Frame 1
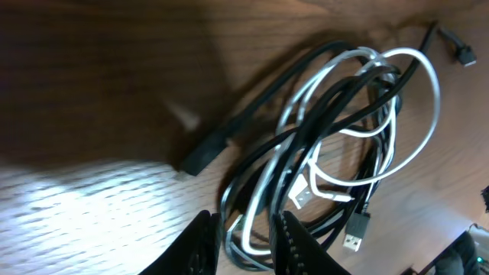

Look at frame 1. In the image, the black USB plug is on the right.
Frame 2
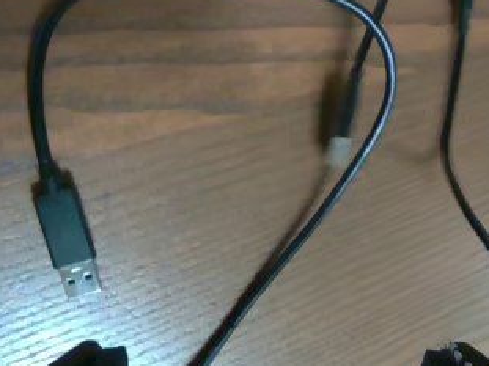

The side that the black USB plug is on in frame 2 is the left.
